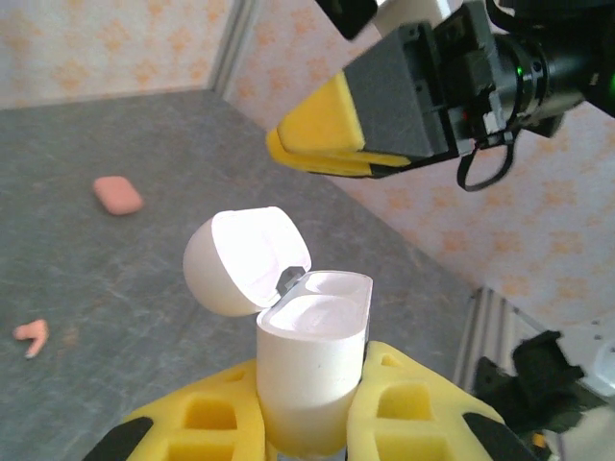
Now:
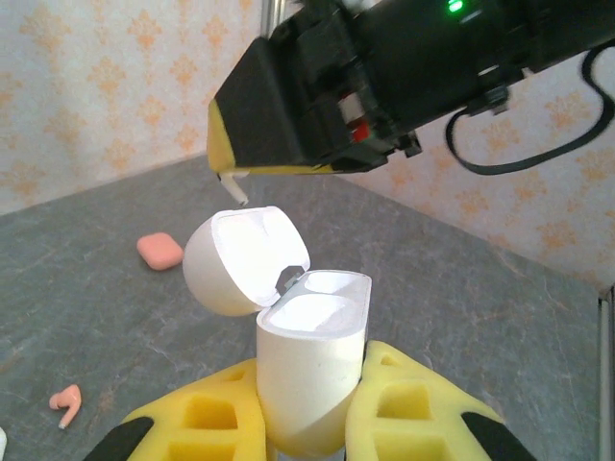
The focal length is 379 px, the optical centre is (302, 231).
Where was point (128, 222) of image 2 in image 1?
[80, 155]
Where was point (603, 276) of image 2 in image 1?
[478, 279]
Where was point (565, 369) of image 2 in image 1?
[438, 348]
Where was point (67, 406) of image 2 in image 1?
[34, 338]
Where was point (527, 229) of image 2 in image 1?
[433, 231]
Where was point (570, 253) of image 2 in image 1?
[459, 257]
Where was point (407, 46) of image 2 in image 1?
moved
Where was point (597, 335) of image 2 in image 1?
[463, 325]
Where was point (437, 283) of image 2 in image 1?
[359, 267]
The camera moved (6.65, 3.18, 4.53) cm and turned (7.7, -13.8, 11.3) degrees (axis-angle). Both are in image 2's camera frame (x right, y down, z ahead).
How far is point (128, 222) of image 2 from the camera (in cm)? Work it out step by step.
Same point in image 1: (80, 155)
Lens distortion: small
Corrected for the turn = (80, 155) rotated by (-7.7, 13.8, -11.3) degrees = (186, 243)
Disparity in x = 186 − 128 = 58 px
Pixels from centre = 186 − 302 = -116 px
Depth = (focal length × move right − pixels from centre × move ahead) / disparity = (379 × 6.65 − (-116) × 4.53) / 58 = (2520.35 − (-525.48)) / 58 = 3045.83 / 58 = 52.5 cm
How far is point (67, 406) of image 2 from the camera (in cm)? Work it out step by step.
Same point in image 1: (34, 338)
Lens distortion: small
Corrected for the turn = (34, 338) rotated by (-7.7, 13.8, -11.3) degrees = (170, 418)
Disparity in x = 170 − 67 = 103 px
Pixels from centre = 170 − 302 = -132 px
Depth = (focal length × move right − pixels from centre × move ahead) / disparity = (379 × 6.65 − (-132) × 4.53) / 103 = (2520.35 − (-597.96)) / 103 = 3118.31 / 103 = 30.3 cm
